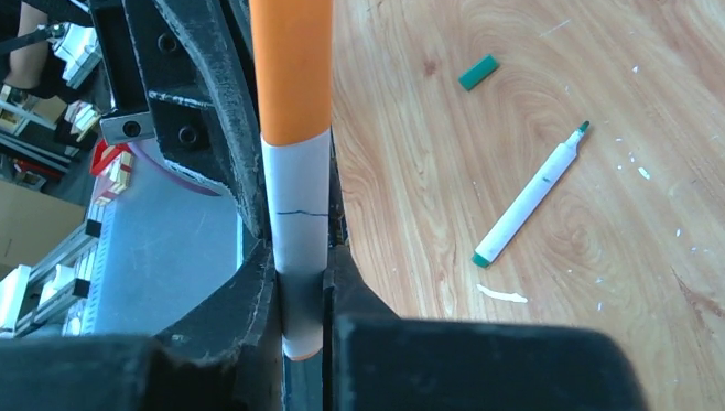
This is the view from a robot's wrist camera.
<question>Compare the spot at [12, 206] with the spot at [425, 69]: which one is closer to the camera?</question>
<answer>I'd say the spot at [425, 69].</answer>
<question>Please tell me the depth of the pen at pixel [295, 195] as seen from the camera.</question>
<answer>Close to 0.092 meters.</answer>
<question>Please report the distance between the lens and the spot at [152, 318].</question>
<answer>The spot at [152, 318] sits about 0.564 meters away.</answer>
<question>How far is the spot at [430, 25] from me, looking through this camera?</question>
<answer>The depth is 0.434 meters.</answer>
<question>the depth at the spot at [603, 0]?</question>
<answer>I'd estimate 0.330 meters.</answer>
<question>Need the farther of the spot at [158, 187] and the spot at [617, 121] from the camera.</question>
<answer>My answer is the spot at [158, 187].</answer>
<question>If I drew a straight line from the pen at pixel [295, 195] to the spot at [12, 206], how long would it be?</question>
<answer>I get 3.791 meters.</answer>
